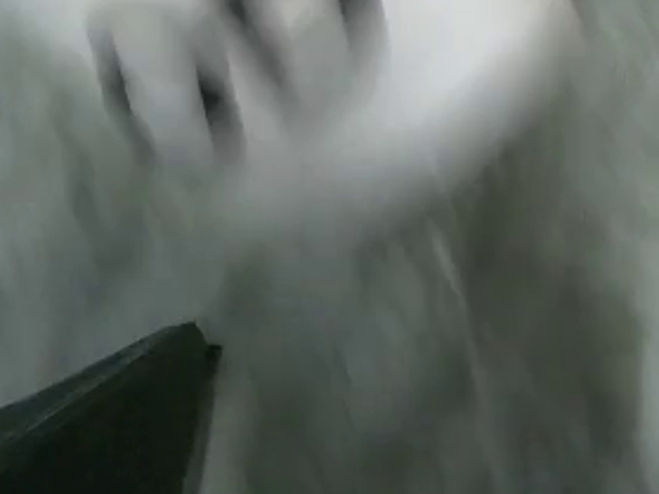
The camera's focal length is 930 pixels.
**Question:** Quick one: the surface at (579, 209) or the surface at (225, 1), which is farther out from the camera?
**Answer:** The surface at (579, 209).

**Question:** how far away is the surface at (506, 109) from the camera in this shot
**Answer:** 6.8 in.

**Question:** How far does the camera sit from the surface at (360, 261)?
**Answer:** 6.5 in.

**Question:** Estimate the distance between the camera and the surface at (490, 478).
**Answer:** 6.3 in.

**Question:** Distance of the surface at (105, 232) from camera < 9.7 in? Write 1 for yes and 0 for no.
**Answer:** 1

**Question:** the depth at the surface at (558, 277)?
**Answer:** 6.6 in.

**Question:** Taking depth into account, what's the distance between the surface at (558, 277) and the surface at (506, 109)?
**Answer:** 1.3 in.

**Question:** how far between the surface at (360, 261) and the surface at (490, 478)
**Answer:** 1.8 in.

